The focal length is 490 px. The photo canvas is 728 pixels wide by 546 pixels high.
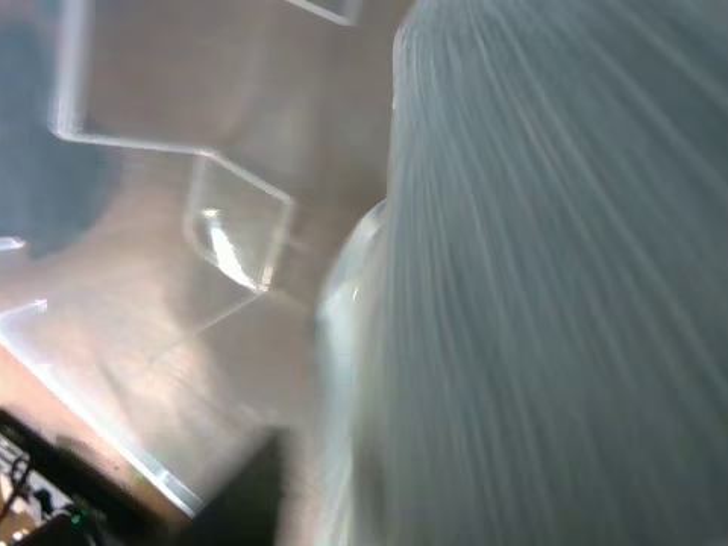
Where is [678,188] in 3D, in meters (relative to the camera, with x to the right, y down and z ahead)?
(0.134, -0.036, 0.203)

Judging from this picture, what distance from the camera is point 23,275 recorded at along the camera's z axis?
1.585 ft

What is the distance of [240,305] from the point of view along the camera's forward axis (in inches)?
13.84

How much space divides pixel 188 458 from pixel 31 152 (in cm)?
29.7

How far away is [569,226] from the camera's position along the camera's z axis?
22.2 centimetres

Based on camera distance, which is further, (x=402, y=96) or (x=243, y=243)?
(x=243, y=243)

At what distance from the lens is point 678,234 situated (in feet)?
0.671

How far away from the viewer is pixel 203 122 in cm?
33.2

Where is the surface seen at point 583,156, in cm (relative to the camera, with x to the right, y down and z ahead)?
(9.9, -5.2, 21.8)

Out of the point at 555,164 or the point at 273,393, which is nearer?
the point at 555,164

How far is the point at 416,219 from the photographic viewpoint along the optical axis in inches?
9.99

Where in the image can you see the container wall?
(85, 122)

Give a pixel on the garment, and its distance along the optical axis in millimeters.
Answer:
[630,273], 213 millimeters

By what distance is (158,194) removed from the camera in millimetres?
369

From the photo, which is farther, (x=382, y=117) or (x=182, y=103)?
(x=182, y=103)

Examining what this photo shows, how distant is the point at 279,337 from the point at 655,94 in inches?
10.15

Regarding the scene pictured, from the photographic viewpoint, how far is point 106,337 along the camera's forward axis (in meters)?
0.441

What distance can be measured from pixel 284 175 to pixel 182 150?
0.297 feet

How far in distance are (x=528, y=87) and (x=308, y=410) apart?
0.246m
